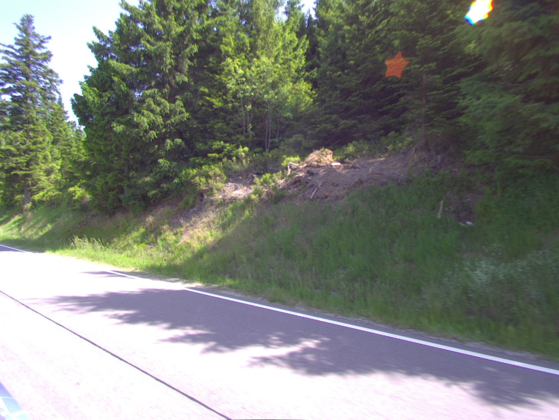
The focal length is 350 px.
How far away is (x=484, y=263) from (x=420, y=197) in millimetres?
2537

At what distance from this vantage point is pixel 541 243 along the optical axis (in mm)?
6136

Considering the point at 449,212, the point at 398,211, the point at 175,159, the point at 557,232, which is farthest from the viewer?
the point at 175,159

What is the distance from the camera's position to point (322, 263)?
8486 millimetres

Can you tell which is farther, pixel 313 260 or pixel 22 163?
pixel 22 163

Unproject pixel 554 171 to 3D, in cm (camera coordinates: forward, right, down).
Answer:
(693, 529, -71)

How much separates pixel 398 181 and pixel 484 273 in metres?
3.69

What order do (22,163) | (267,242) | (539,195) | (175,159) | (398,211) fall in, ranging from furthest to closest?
(22,163) → (175,159) → (267,242) → (398,211) → (539,195)

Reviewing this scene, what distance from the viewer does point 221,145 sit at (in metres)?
15.8

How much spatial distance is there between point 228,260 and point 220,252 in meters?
0.70

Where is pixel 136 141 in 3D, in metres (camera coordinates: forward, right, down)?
(16.04, -6.72, -3.11)

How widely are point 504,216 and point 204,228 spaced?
9.21 metres

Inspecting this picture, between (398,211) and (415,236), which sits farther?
(398,211)

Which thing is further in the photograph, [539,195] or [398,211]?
[398,211]

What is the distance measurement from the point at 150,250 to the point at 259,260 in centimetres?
598

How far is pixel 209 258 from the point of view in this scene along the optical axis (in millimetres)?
10963

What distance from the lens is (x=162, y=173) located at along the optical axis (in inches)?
634

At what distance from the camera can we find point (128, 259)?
12.0 metres

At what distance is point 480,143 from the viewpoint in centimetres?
916

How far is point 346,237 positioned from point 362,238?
43 centimetres

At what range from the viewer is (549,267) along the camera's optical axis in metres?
5.78

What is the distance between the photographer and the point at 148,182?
1595 cm

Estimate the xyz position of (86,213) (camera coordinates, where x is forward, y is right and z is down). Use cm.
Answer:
(2174, -1233, 22)
